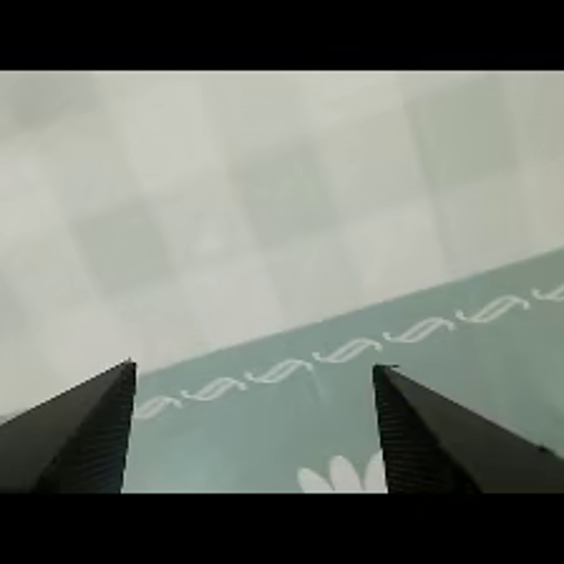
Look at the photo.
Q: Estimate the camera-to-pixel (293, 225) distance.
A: around 274 millimetres
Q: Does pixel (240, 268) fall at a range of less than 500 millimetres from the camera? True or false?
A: true
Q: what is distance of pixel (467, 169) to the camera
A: around 262 millimetres
